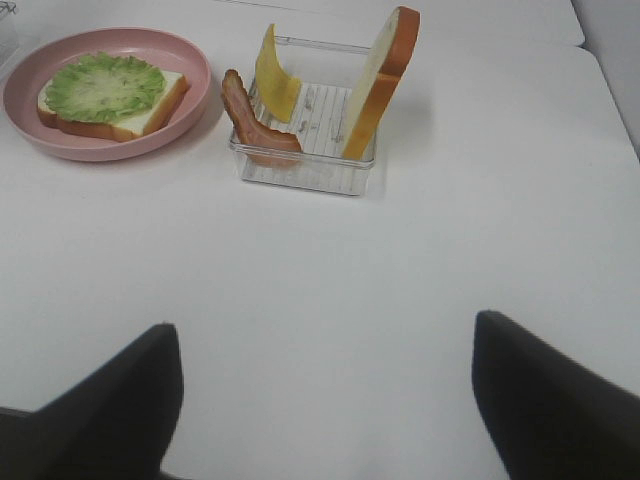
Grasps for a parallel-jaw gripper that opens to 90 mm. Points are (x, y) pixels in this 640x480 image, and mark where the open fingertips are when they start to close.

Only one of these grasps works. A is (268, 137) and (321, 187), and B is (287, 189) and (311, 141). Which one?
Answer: B

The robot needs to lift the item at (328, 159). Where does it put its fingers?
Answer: [[292, 186], [303, 137]]

